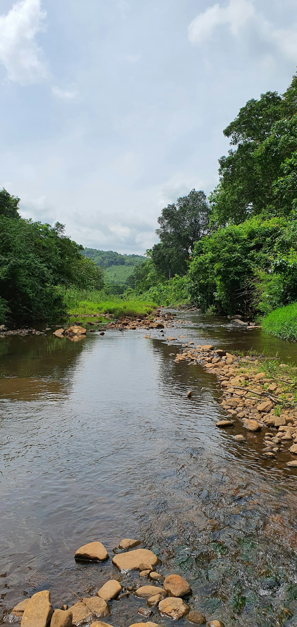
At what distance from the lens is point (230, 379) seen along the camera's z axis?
7176 millimetres

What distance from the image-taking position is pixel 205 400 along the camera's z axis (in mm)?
6273

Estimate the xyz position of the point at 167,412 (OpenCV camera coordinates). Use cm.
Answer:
(29, 156, 568)

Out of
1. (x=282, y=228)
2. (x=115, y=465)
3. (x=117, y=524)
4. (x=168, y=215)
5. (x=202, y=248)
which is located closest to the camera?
(x=117, y=524)

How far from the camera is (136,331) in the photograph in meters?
17.4

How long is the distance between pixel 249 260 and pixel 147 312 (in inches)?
339

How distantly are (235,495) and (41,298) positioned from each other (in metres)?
17.6

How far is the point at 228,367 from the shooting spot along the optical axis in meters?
8.18

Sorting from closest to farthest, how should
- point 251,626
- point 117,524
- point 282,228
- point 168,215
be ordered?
point 251,626 → point 117,524 → point 282,228 → point 168,215

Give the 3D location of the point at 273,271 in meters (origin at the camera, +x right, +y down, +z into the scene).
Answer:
(4.88, -1.66, 14.11)

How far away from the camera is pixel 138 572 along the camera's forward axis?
2412mm

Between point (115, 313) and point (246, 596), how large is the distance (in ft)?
74.4

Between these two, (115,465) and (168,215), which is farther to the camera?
(168,215)

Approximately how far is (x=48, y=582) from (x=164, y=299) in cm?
3942

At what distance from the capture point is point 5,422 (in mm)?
5207

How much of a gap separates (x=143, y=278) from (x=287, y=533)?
5882 centimetres

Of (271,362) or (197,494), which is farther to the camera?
(271,362)

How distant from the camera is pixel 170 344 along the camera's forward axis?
12656mm

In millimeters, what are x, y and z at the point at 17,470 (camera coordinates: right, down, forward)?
(-1404, 1679, 3859)

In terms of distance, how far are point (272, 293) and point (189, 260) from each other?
3088cm

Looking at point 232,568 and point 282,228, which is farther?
point 282,228

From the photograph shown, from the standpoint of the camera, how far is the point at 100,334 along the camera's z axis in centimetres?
1606

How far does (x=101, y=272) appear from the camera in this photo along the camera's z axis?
59281mm
